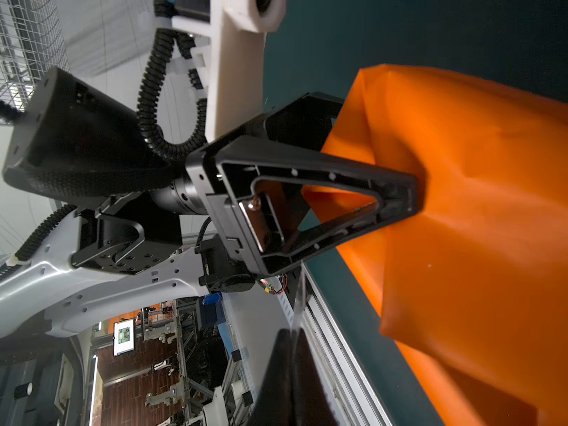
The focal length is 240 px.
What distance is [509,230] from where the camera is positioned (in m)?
0.069

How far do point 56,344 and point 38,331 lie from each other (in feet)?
0.125

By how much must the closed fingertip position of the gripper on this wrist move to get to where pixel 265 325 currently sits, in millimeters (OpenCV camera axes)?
(-42, 193, 461)

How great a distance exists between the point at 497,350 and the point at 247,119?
0.141 metres

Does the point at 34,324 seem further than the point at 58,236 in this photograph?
Yes

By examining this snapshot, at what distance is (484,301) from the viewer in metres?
0.075

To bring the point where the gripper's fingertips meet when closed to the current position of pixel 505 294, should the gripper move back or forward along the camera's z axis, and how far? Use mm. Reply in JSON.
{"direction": "back", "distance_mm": 24}

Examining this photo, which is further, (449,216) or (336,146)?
(336,146)

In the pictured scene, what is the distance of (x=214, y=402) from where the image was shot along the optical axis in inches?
37.23

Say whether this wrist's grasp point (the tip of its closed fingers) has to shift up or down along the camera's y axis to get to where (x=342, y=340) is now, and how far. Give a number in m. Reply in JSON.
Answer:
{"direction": "down", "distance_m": 0.115}

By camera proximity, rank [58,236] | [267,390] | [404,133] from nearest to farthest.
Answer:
[267,390], [404,133], [58,236]

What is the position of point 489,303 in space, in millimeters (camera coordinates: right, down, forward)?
(65, 27, 75)

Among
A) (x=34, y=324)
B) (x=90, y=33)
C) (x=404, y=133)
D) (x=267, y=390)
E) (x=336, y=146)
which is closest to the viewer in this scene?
(x=267, y=390)

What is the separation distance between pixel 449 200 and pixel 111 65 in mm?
568

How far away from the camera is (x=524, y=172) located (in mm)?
63

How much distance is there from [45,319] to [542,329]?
0.437m

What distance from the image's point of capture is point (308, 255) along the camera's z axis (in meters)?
0.113

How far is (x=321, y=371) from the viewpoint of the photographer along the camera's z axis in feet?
1.224

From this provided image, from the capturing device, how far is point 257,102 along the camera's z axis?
0.461ft

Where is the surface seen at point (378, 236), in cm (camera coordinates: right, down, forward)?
(4.2, 1.0, 10.6)

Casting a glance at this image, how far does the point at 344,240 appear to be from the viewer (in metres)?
0.106

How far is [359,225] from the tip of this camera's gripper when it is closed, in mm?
53

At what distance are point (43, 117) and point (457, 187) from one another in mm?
183

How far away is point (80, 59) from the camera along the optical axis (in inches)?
16.17

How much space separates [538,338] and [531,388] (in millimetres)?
13

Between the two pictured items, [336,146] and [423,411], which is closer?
[336,146]

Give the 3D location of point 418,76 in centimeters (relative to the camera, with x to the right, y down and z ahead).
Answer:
(4.9, -4.7, 8.5)
